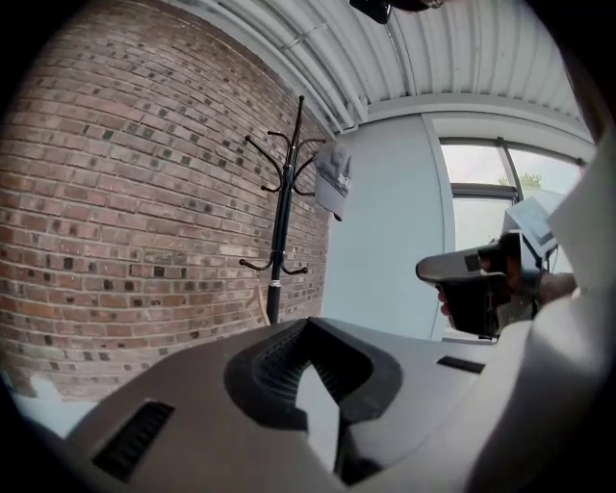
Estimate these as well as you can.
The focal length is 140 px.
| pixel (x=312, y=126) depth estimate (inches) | 47.5 |
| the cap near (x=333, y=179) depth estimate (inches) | 16.6 |
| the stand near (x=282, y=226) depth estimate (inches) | 22.2 |
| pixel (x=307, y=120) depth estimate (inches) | 44.9 |
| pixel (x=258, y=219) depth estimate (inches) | 32.3 |
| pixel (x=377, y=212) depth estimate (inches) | 51.0 |
